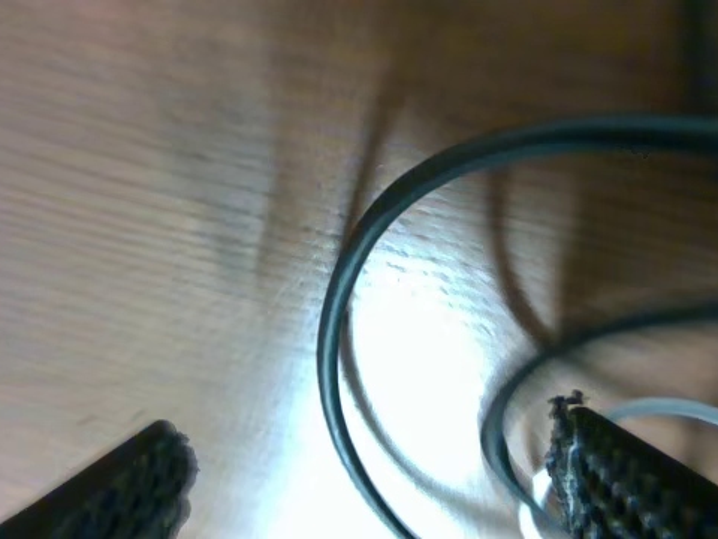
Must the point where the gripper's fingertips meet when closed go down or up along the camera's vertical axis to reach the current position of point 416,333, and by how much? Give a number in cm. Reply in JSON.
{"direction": "up", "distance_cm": 1.9}

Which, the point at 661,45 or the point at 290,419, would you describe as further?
the point at 290,419

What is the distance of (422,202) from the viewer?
0.341 ft

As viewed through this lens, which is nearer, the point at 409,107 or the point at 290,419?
the point at 409,107

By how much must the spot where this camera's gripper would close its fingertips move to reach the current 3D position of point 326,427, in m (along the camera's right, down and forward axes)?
(-0.010, 0.009, 0.038)

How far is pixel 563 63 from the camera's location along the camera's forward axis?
0.293ft

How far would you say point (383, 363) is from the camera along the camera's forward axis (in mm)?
122

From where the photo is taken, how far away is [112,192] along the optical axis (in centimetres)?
11.3

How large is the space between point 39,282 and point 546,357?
0.425ft

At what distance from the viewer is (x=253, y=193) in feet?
0.356

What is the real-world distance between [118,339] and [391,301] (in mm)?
74

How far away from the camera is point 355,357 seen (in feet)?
0.401

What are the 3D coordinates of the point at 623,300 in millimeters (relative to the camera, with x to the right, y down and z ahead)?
(59, 7, 106)

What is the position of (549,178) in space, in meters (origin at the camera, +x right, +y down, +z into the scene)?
(0.039, -0.018, 0.098)

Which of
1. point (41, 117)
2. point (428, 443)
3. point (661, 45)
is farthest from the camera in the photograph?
point (428, 443)

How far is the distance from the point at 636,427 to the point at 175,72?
0.135 meters

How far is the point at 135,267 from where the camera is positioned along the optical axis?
121mm

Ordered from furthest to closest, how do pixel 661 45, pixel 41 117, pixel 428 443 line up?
1. pixel 428 443
2. pixel 41 117
3. pixel 661 45

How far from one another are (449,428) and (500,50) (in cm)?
9.1

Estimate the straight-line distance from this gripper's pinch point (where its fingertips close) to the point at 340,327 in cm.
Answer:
3.1

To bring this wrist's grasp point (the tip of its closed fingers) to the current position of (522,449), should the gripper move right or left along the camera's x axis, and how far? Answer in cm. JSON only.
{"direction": "right", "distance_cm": 4.2}

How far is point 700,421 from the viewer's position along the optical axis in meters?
0.116

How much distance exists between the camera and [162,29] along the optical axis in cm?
9.7

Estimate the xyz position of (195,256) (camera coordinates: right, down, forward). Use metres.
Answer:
(-0.039, -0.003, 0.117)

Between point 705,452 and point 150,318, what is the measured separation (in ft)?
0.476

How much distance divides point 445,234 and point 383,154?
2.2cm
